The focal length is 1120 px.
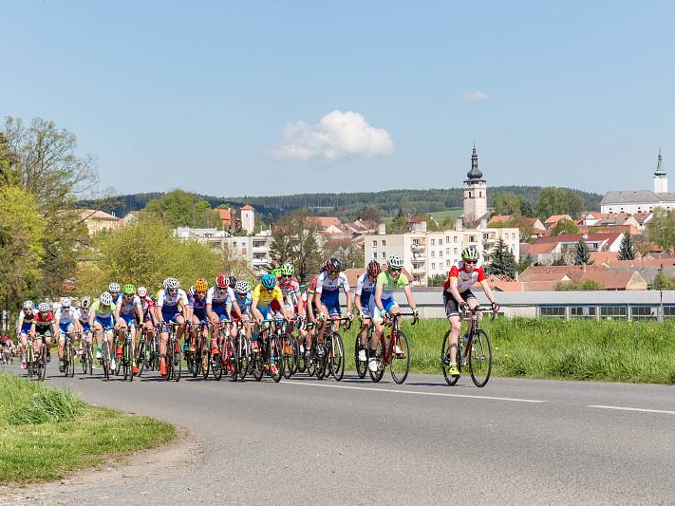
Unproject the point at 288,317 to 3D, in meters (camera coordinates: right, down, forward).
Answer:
(-0.90, 1.17, 20.34)

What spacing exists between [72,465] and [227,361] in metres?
11.7

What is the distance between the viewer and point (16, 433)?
40.9 ft

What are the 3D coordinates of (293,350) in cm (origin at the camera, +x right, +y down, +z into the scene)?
(-80, 179, 2056)

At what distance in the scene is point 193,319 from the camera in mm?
22712

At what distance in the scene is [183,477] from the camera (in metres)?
9.30

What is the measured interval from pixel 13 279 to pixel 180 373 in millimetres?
43441

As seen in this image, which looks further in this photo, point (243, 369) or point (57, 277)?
point (57, 277)

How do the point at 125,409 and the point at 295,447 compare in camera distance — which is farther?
the point at 125,409

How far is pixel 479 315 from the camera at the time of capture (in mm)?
15865

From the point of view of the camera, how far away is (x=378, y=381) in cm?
1863

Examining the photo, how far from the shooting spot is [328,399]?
15683 mm

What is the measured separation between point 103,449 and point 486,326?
25422 millimetres

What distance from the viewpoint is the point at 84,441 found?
11590mm

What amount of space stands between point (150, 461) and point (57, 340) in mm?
18044

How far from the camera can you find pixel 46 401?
570 inches

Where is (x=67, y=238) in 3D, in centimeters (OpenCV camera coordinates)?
(-1878, -99, 7832)

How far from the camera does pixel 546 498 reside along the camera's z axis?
7615 mm

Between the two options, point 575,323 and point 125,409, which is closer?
point 125,409

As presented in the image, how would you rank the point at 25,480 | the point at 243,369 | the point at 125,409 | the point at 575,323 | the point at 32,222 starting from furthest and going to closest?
the point at 32,222 > the point at 575,323 > the point at 243,369 > the point at 125,409 > the point at 25,480

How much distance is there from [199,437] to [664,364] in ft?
28.8

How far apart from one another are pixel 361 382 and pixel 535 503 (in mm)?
11331

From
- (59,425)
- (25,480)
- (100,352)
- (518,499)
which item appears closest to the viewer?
(518,499)
